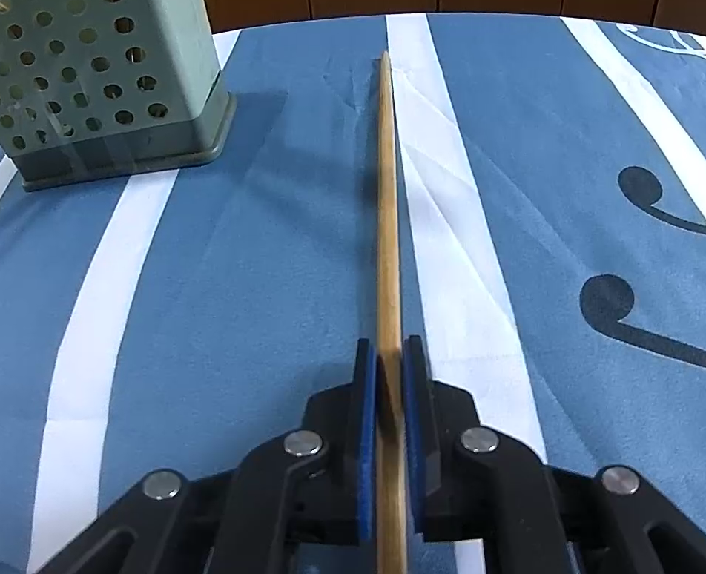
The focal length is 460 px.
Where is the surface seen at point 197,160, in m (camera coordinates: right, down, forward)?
(-0.071, -0.055, 0.192)

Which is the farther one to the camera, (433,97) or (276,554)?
(433,97)

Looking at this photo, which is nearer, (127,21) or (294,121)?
(127,21)

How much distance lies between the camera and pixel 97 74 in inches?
5.99

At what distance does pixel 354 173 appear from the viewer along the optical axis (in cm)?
18.0

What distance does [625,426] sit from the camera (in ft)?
0.360

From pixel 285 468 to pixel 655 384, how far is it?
0.112 meters

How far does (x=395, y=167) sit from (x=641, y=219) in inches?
4.05

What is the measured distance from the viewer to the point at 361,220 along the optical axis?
16.5 centimetres

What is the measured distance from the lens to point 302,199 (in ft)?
0.571

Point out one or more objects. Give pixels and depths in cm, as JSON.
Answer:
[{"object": "holder", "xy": [79, 56], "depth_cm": 14.4}]

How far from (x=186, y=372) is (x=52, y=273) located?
89 mm

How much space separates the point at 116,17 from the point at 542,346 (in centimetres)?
18.8

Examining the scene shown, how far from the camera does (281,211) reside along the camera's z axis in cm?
17.2

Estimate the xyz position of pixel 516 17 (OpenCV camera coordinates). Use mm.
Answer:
(113, -188, 264)

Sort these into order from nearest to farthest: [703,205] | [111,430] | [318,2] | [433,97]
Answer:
[111,430] < [703,205] < [433,97] < [318,2]

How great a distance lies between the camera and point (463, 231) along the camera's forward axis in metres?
0.157

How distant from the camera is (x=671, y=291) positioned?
0.132 metres
